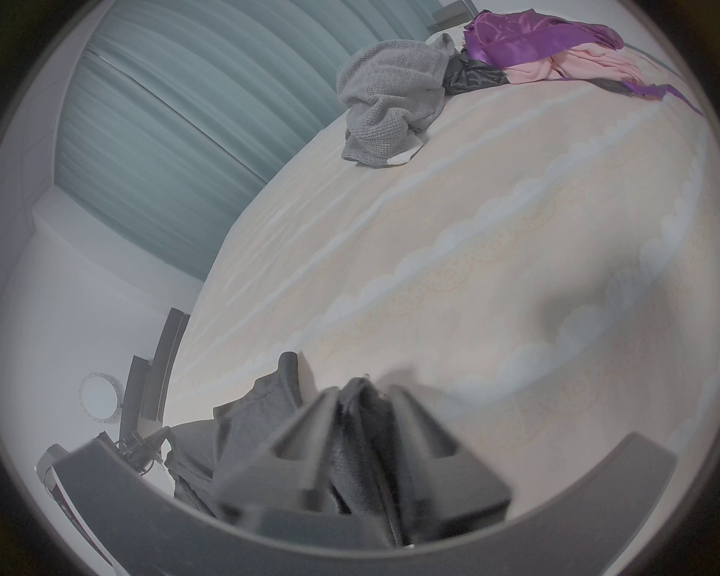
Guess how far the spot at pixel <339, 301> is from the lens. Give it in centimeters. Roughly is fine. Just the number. 14
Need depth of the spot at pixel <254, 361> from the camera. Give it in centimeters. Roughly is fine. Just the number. 18
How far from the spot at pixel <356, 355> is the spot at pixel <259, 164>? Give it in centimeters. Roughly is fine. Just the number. 155
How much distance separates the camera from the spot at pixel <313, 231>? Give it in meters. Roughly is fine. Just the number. 0.22
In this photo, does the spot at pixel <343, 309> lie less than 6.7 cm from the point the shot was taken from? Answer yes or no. no
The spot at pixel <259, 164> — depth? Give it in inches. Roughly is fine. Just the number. 45
